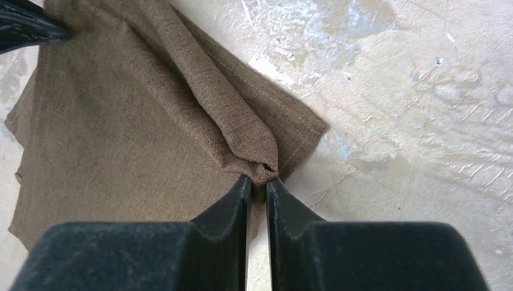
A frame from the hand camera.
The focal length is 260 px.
The cloth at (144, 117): left or right of the hand? Answer: Left.
How far in front of the end effector tip, along its axis, is the cloth? Answer: 6.7 cm.
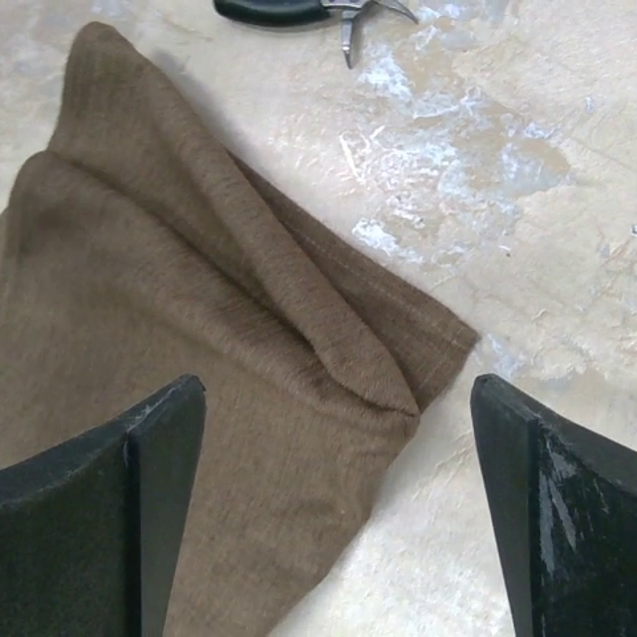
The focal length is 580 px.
The cloth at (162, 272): left or right of the hand? Answer: Left.
How far in front of the end effector tip, along its axis, is the cloth? Answer: 11.2 cm.
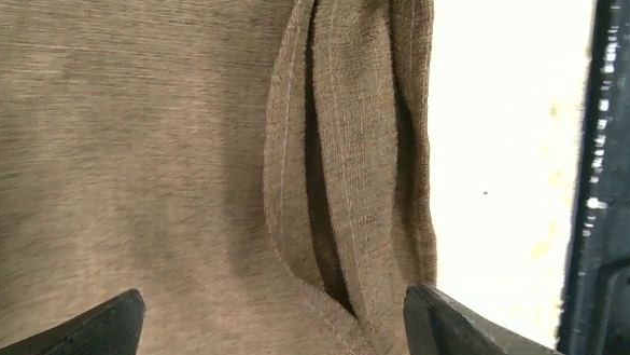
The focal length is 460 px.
The cloth at (106, 142): left or right of the hand? Answer: Left.
How far in front of the end effector tip, along its axis, is the cloth at (106, 142)? Answer: 4.6 cm.
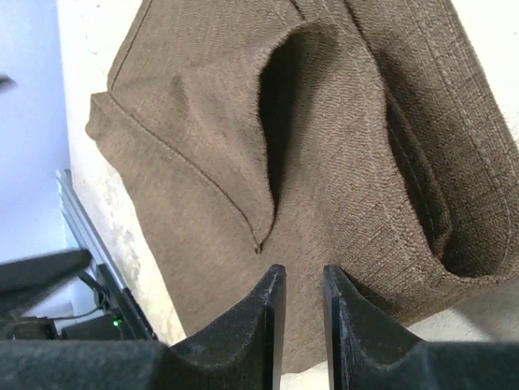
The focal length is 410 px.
How far in front of the end effector tip, along its axis, is the cloth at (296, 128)? Answer: 5.6 cm.
